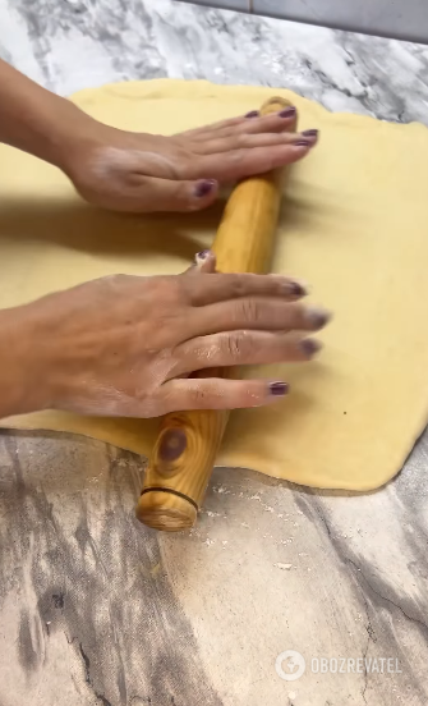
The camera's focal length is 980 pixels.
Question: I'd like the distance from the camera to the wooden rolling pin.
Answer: 64 cm

